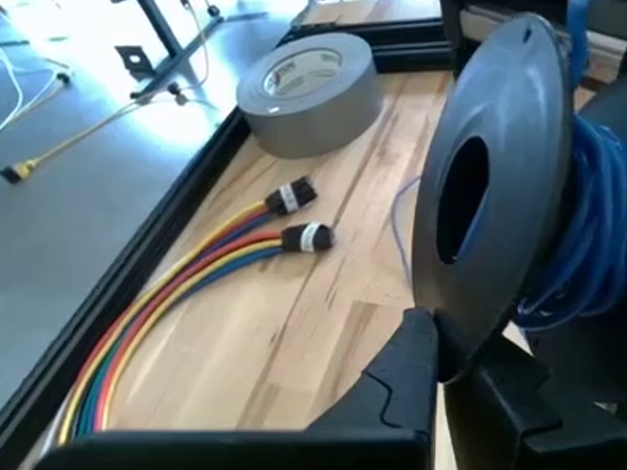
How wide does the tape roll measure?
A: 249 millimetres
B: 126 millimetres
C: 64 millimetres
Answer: B: 126 millimetres
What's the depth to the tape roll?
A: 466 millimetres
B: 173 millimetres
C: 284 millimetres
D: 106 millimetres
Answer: A: 466 millimetres
